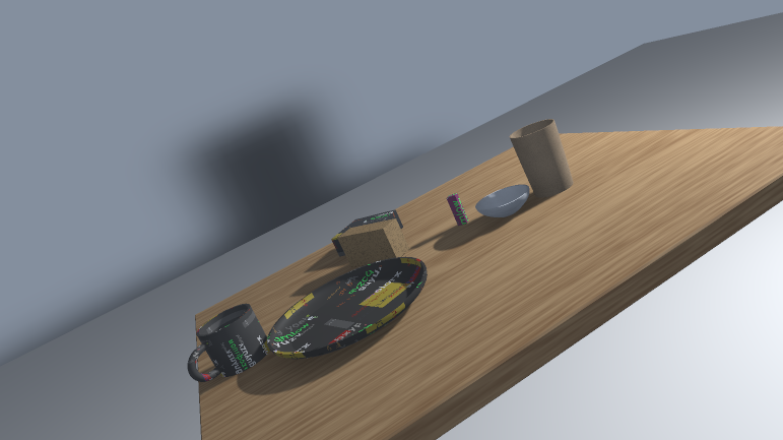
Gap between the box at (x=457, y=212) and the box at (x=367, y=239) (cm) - 9 cm
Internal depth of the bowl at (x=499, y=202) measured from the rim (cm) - 2 cm
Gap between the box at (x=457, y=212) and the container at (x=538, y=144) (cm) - 11 cm
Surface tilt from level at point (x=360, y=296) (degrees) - 0°
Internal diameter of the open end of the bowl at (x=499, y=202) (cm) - 8 cm
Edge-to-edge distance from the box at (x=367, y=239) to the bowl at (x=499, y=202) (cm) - 12 cm
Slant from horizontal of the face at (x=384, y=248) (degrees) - 90°
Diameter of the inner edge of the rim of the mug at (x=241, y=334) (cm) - 7 cm
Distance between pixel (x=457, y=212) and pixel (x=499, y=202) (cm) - 7 cm
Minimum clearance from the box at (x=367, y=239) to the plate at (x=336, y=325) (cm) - 5 cm
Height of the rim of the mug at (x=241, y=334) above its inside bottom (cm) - 6 cm
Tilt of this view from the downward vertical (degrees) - 76°
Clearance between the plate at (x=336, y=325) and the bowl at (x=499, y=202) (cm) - 14 cm
